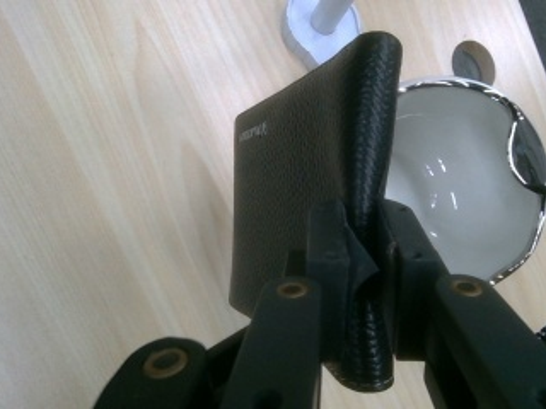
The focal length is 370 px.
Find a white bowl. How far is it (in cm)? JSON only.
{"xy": [466, 186], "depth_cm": 24.8}
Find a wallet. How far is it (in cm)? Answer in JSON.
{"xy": [304, 171], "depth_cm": 13.4}
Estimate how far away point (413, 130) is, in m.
0.246
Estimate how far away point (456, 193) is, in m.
0.256
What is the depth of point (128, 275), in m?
0.233
